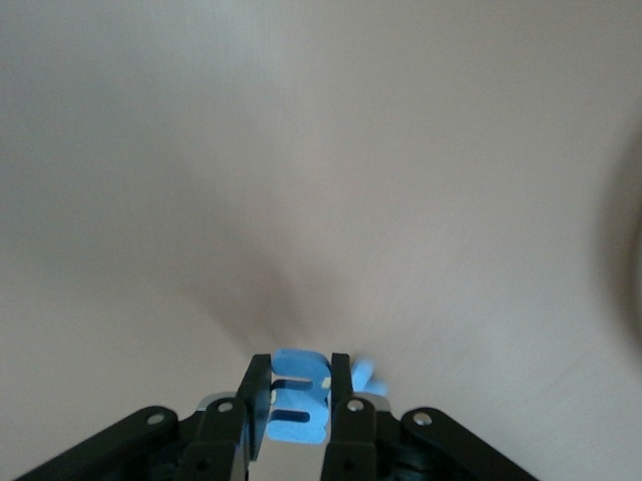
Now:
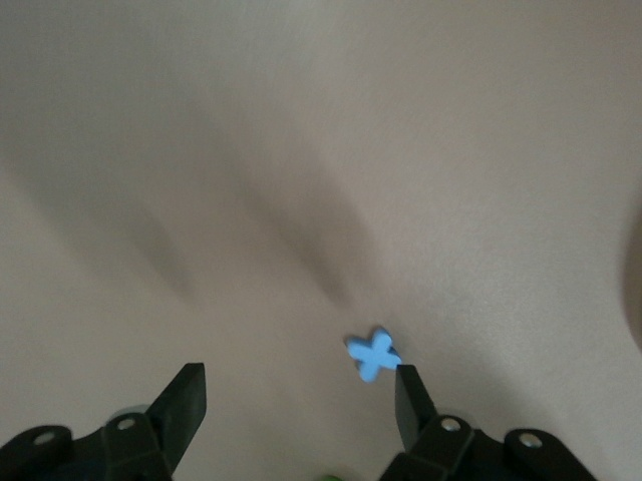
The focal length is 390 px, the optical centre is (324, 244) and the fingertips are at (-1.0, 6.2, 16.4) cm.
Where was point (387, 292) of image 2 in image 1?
[365, 322]
